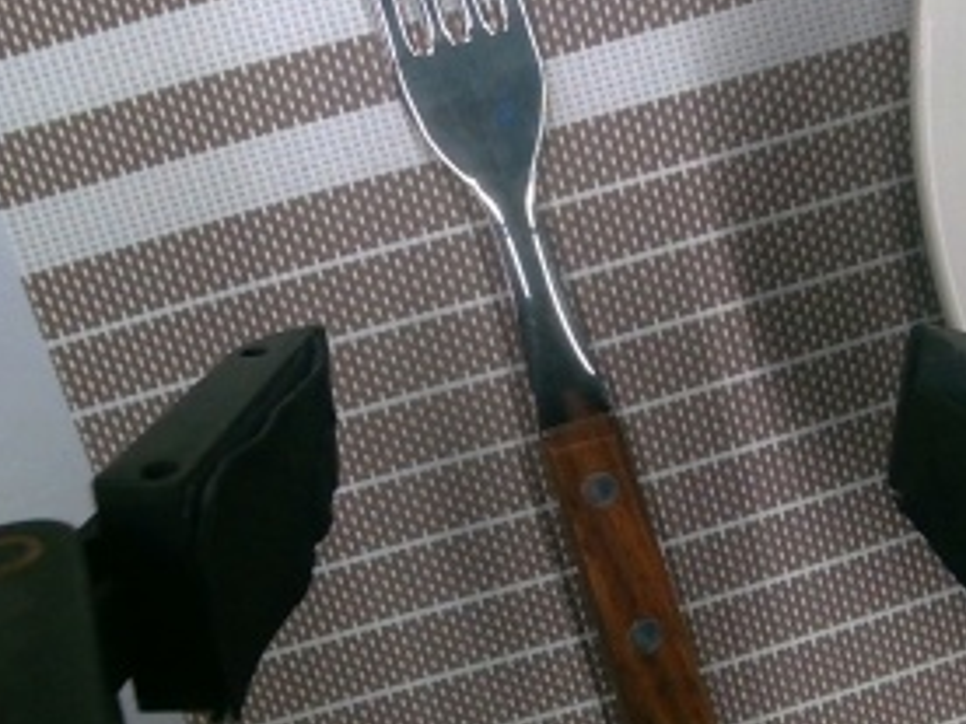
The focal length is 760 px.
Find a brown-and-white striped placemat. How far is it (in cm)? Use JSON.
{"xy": [229, 204], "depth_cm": 12.6}
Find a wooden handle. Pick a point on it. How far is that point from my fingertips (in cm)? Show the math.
Where the fingertips would meet: at (604, 365), depth ≈ 11.2 cm
Wooden handle: at (621, 561), depth ≈ 13.0 cm
Forward = object depth - fingertip depth = 13.0 - 11.2 = 1.8 cm
Right of the fingertips ≈ 0.4 cm
Down from the fingertips ≈ 3.5 cm
Straight-line distance = √(forward² + right² + down²) = √(1.8² + 0.4² + 3.5²) = 4.0 cm
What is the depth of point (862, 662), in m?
0.14
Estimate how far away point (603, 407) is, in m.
0.13
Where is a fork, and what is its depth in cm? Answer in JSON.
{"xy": [470, 78], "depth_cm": 12.6}
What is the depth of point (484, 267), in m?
0.13
